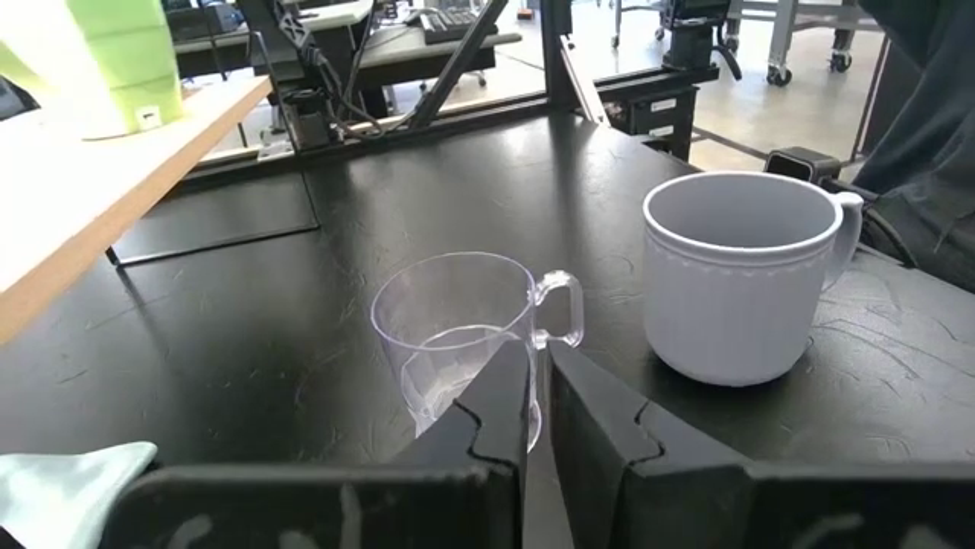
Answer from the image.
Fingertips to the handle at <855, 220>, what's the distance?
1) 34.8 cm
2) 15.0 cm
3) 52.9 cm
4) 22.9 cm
4
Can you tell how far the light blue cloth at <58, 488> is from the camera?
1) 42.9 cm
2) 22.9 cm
2
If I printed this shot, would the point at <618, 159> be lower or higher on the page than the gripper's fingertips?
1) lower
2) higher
2
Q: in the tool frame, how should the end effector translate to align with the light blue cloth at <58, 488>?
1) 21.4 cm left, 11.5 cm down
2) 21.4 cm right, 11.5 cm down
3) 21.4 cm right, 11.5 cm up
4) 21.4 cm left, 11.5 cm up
1
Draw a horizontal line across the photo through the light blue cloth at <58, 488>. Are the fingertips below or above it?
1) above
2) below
1
